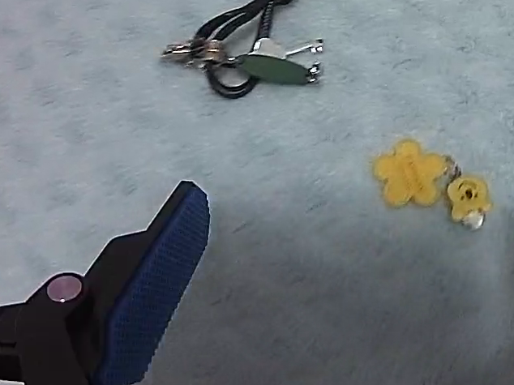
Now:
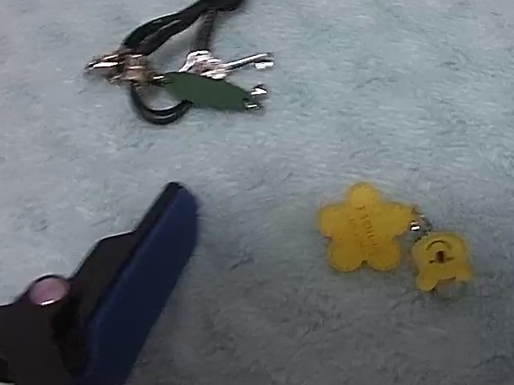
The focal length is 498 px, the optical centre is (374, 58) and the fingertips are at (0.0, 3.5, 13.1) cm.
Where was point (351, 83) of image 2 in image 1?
[388, 64]
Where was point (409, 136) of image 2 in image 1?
[436, 104]
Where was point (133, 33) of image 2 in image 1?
[205, 25]
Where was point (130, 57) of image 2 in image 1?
[207, 42]
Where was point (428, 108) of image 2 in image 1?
[450, 82]
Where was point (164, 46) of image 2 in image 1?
[232, 35]
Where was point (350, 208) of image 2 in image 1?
[399, 156]
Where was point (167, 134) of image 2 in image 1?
[238, 104]
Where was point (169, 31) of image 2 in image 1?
[235, 22]
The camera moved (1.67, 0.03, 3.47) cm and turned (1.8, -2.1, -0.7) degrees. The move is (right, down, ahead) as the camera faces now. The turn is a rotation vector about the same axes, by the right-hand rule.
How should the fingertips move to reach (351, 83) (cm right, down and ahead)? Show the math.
In image 1: (388, 64)
Lens distortion: small
Corrected for the turn = (388, 64) rotated by (-1.8, 2.1, 0.7) degrees = (406, 80)
Shift in x = 406 - 351 = 55 px
Pixels from centre = 406 - 374 = 32 px
Depth = (focal length · move right - pixels from centre · move ahead) / shift = (498 · 1.67 - 32 · 3.47) / 55 = (831.66 - 111.04) / 55 = 720.62 / 55 = 13.1 cm
Right of the camera = (x - centre x) · depth / focal length = (351 - 374) · 13.1 / 498 = -0.6 cm
Down from the camera = (y - centre y) · depth / focal length = (83 - 58) · 13.1 / 498 = 0.7 cm
From the fingertips = (right, down, depth) - fingertips = (-0.6, 0.7, 13.1) - (0.0, 3.5, 13.1) = (-0.6, -2.8, 0.0) cm
Between the fingers? no
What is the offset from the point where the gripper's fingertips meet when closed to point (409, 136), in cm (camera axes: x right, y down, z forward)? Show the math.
In image 1: (436, 104)
Lens distortion: small
Corrected for the turn = (436, 104) rotated by (-1.8, 2.1, 0.7) degrees = (454, 121)
Shift in x = 454 - 409 = 45 px
Pixels from centre = 454 - 374 = 80 px
Depth = (focal length · move right - pixels from centre · move ahead) / shift = (498 · 1.67 - 80 · 3.47) / 45 = (831.66 - 277.6) / 45 = 554.06 / 45 = 12.3 cm
Right of the camera = (x - centre x) · depth / focal length = (409 - 374) · 12.3 / 498 = 0.9 cm
Down from the camera = (y - centre y) · depth / focal length = (136 - 58) · 12.3 / 498 = 1.9 cm
From the fingertips = (right, down, depth) - fingertips = (0.9, 1.9, 12.3) - (0.0, 3.5, 13.1) = (0.9, -1.6, -0.8) cm
Between the fingers? maybe
